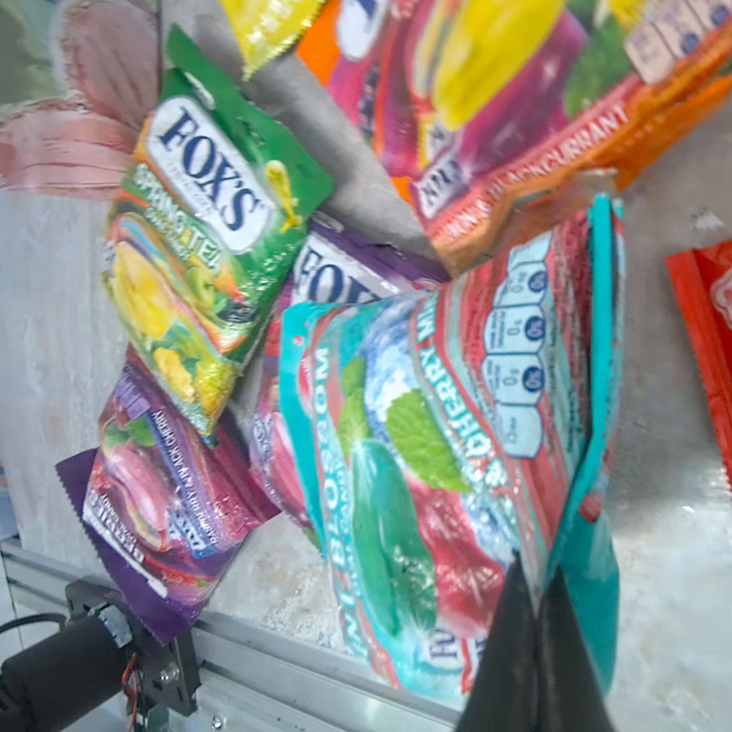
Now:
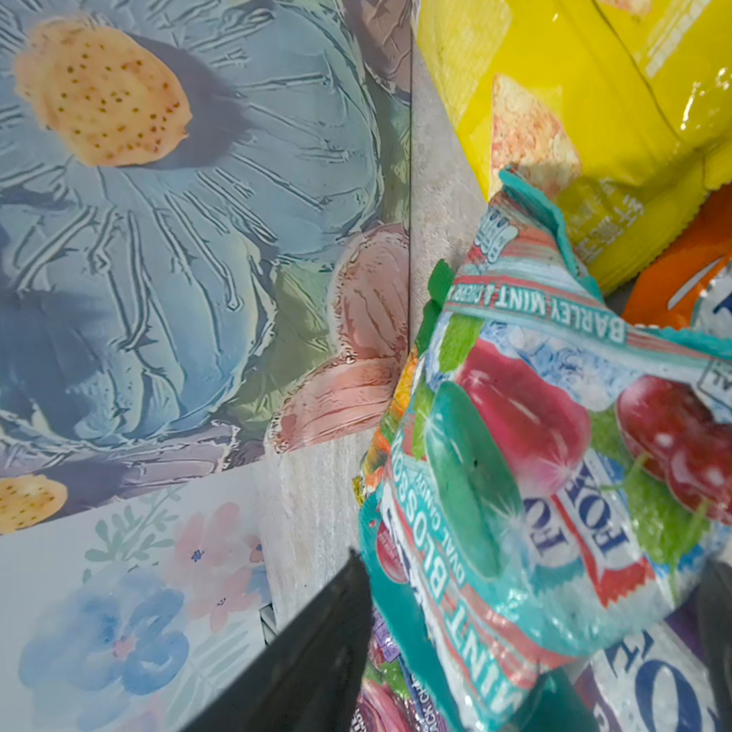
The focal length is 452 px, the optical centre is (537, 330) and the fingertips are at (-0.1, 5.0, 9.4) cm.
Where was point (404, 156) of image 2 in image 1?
out of view
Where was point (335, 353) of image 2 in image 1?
[62, 95]
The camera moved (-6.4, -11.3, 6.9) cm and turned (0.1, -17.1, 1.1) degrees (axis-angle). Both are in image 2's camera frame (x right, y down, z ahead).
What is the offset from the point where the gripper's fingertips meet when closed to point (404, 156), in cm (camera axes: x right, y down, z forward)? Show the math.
Same point in image 1: out of view, so can't triangulate
Depth ~ 22.1 cm
Right of the camera ~ -6.5 cm
Down from the camera ~ -8.0 cm
From the fingertips = (right, down, depth) - fingertips = (-6.5, -8.0, 22.1) - (-0.1, 5.0, 9.4) = (-6.4, -13.0, 12.7) cm
Between the fingers? no
